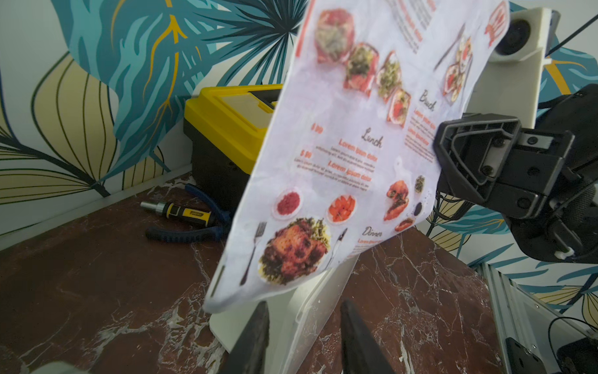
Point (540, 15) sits 147 millimeters from the camera.
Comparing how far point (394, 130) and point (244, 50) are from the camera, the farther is point (244, 50).
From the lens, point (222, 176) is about 377 millimeters away.
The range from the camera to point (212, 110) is 341 millimeters.
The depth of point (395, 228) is 146 millimeters.
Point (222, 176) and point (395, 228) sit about 304 millimeters from each other.
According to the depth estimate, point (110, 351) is 252 millimeters from the camera.
